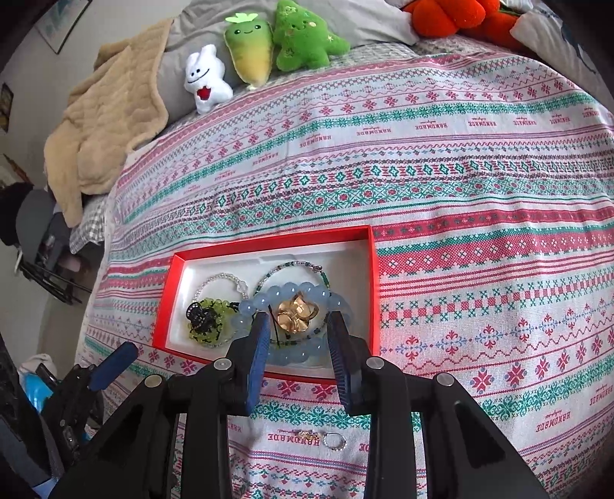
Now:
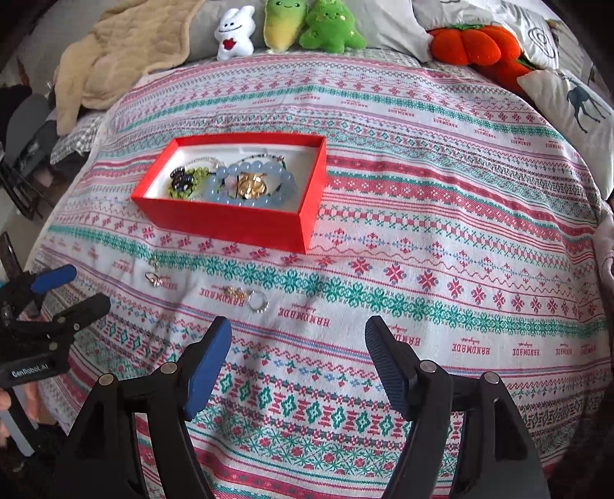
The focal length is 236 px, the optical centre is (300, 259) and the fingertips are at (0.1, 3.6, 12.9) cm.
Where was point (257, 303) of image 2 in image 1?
[334, 442]
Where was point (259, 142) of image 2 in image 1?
[281, 247]
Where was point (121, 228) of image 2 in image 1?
[158, 361]
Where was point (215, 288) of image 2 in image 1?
[283, 432]
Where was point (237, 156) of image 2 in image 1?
[258, 268]
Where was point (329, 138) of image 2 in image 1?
[365, 200]
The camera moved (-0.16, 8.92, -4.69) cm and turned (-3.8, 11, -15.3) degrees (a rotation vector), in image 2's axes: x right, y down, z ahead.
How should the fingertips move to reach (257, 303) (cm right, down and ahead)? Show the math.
Same point in image 1: (334, 442)
Lens distortion: too large to triangulate
Estimated depth ~ 18.8 cm
Right of the camera = (x - centre x) * depth / focal length = (257 - 300) * 18.8 / 236 = -3.4 cm
Down from the camera = (y - centre y) * depth / focal length = (303 - 259) * 18.8 / 236 = 3.5 cm
Offset = (right, down, depth) - fingertips = (-3.4, 3.5, 18.8) - (0.1, 3.6, 12.9) = (-3.5, -0.1, 5.9) cm
Between the fingers? no
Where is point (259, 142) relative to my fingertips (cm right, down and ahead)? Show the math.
Same point in image 1: (281, 247)
Lens distortion: too large to triangulate
Estimated depth ~ 21.7 cm
Right of the camera ~ -4.1 cm
Down from the camera ~ -11.8 cm
Offset = (right, down, depth) - fingertips = (-4.1, -11.8, 21.7) - (0.1, 3.6, 12.9) = (-4.2, -15.4, 8.8) cm
Between the fingers? no
